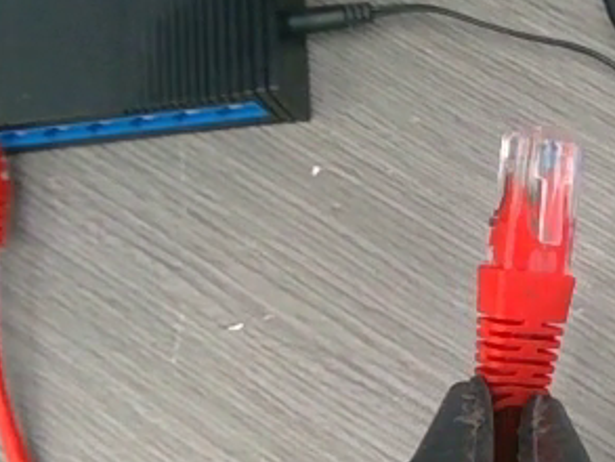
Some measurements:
Operator: Need depth of pixel column 534, row 162 from the camera. [mm]
Robot: 134
Operator: Give me the depth of pixel column 374, row 219. [mm]
Robot: 296
Operator: Depth of pixel column 425, row 223 from the viewer in mm?
Robot: 290
Operator: Verify: pixel column 196, row 5 has smaller depth from the camera than pixel column 603, row 439. Return a boolean.
Robot: False
